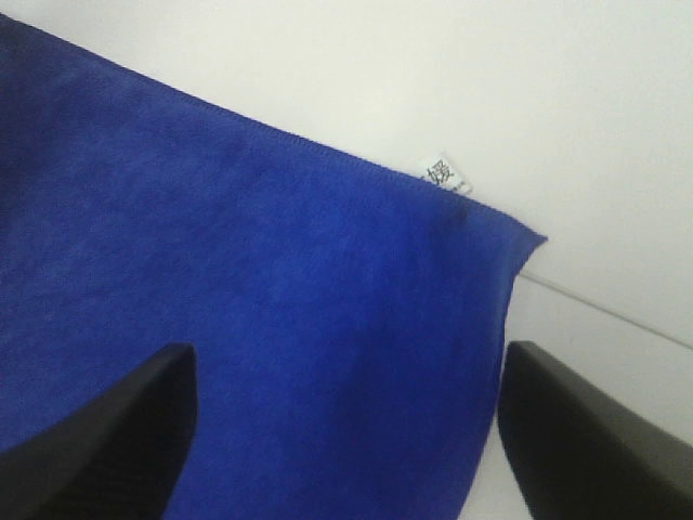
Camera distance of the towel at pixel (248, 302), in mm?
Roughly 240 mm.
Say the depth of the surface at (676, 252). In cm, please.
Roughly 24 cm.
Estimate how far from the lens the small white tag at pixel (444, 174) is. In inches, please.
Roughly 10 in.
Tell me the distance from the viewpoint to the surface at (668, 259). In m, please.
Roughly 0.24 m.
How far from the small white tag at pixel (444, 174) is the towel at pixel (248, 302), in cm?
Roughly 11 cm.
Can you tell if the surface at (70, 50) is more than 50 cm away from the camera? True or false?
False.
